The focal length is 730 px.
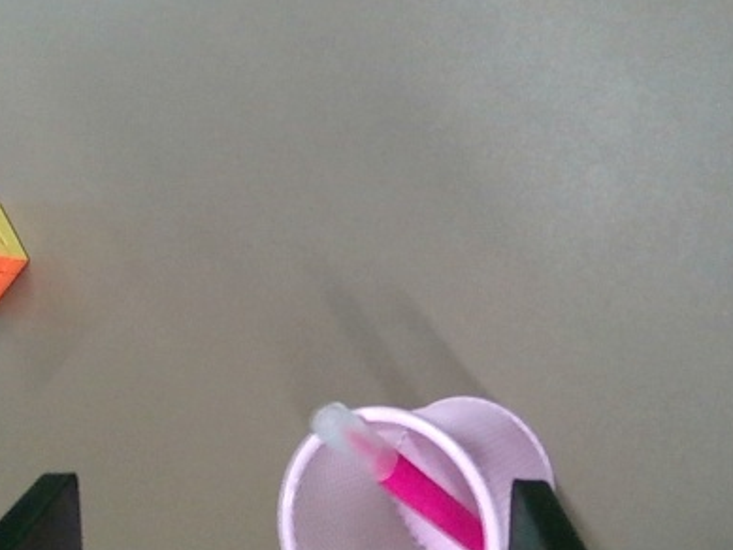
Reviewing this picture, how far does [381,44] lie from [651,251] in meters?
0.18

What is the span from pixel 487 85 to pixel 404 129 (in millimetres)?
49

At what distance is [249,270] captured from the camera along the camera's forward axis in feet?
1.40

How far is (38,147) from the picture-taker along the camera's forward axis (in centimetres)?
52.0

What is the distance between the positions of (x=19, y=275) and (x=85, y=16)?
193 millimetres

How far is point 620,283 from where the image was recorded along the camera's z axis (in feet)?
1.09

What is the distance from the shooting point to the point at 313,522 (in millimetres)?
308

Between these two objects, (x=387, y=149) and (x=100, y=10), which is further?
(x=100, y=10)

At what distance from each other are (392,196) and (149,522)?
0.824 ft

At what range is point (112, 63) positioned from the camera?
1.608 feet

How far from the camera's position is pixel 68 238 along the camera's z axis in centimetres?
49.9

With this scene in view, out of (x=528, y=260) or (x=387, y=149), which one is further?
(x=387, y=149)

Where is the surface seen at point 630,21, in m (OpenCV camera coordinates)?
(0.122, -0.117, 0.336)

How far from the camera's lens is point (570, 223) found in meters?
0.34

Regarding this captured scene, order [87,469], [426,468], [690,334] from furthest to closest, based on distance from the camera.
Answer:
[87,469], [426,468], [690,334]

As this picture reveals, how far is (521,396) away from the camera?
0.35 metres

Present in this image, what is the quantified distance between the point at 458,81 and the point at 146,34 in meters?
0.23

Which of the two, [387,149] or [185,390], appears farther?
[185,390]

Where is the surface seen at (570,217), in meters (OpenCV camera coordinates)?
(0.095, -0.027, 0.344)

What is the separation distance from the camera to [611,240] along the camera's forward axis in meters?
0.34

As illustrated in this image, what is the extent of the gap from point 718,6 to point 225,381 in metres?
0.32

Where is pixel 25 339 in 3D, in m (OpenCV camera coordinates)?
(-0.243, 0.046, 0.513)

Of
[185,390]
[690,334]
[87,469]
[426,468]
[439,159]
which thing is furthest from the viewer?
[87,469]
